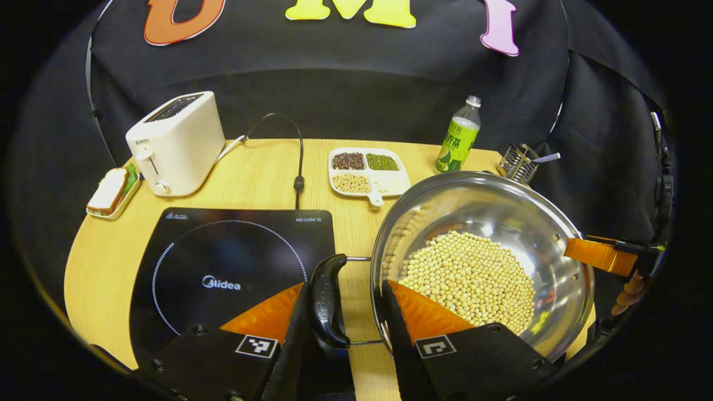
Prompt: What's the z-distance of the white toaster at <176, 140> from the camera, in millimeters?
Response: Its depth is about 254 millimeters.

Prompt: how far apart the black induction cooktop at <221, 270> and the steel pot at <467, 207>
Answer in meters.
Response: I'd say 0.299 meters.

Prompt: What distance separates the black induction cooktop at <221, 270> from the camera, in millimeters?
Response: I'd say 197 millimeters.

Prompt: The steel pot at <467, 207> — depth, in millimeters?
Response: Approximately 260 millimeters.

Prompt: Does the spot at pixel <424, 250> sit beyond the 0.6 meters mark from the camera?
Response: No.

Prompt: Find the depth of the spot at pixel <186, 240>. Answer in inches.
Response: Around 8.5 inches.

